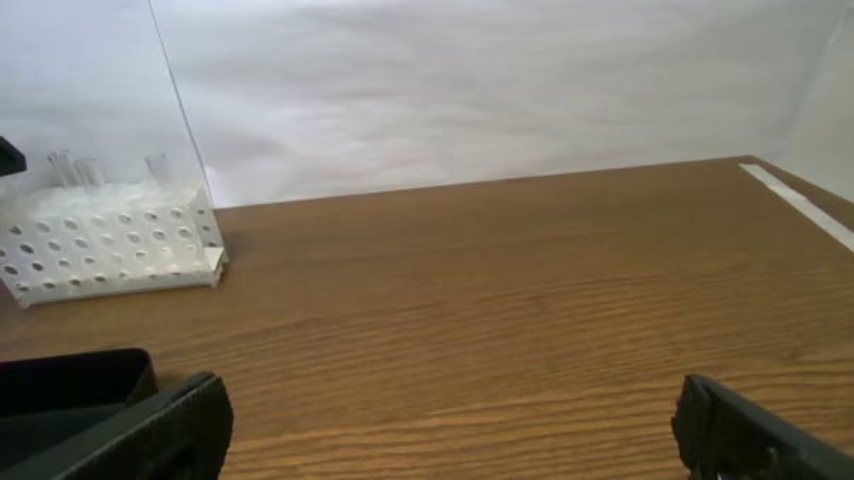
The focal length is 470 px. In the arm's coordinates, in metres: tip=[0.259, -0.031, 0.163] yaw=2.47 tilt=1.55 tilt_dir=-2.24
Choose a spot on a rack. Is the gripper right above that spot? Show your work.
Rack: at (116, 242)
Where the gripper would land: below the picture
Error right in the picture ≈ -0.315 m
Error up in the picture ≈ 0.291 m
Picture right, in the arm's axes = (cos(yaw), sin(yaw)) = (cos(2.47), sin(2.47)) = (-0.783, 0.622)
Picture up, in the arm's axes = (-sin(yaw), cos(yaw)) = (-0.622, -0.783)
Move = error right · picture right + error up · picture up = -0.315 · (-0.783, 0.622) + 0.291 · (-0.622, -0.783) = (0.066, -0.424) m
Goal = tip + move = (0.259, -0.031) + (0.066, -0.424) = (0.325, -0.455) m
Length of the move = √(0.066² + (-0.424)²) = 0.429 m
Lined up (within 0.02 m)? 0.429 ≥ 0.02, so no
